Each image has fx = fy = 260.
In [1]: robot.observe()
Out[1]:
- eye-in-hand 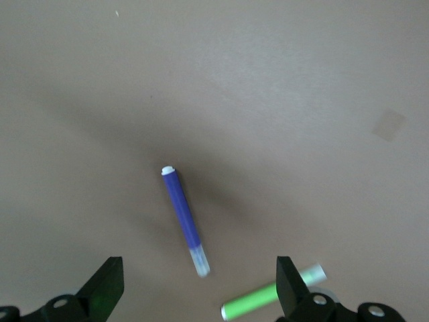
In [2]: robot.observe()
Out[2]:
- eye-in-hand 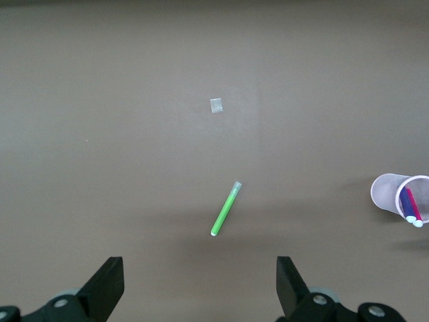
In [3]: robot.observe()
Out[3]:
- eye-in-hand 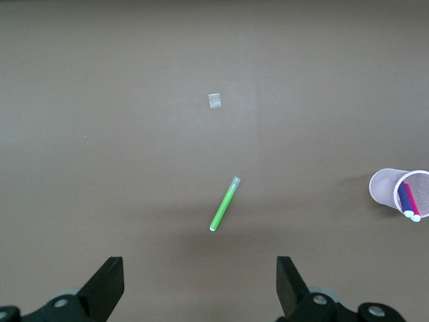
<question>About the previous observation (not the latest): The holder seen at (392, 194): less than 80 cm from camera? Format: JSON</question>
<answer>{"answer": true}</answer>
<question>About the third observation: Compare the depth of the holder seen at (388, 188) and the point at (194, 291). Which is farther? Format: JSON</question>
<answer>{"answer": "point at (194, 291)"}</answer>
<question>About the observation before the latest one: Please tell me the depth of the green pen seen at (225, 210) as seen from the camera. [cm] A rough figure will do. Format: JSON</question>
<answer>{"answer_cm": 57}</answer>
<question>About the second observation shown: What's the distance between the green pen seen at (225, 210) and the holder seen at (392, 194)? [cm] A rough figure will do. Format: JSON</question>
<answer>{"answer_cm": 33}</answer>
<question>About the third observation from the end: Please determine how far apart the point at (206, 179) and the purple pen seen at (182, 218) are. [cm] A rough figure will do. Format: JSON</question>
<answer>{"answer_cm": 5}</answer>
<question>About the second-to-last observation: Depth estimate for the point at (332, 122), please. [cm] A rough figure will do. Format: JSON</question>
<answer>{"answer_cm": 56}</answer>
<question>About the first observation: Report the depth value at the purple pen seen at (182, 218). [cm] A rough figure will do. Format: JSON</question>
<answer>{"answer_cm": 29}</answer>
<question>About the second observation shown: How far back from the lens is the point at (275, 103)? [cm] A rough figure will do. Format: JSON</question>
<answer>{"answer_cm": 57}</answer>
